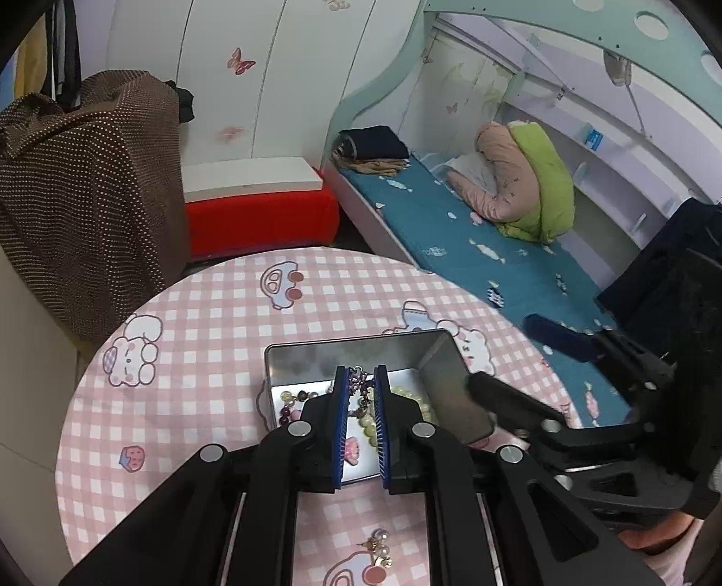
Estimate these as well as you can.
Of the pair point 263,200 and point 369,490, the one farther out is point 263,200.
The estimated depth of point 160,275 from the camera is 0.60m.
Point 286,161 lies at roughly 1.28m from the camera.
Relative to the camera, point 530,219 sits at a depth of 1.19m.
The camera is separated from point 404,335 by 0.21m.
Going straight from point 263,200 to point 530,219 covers 1.22m.
